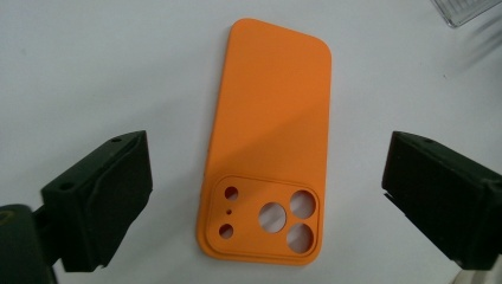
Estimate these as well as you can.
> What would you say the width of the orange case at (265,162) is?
About 0.076 meters, judging by the image.
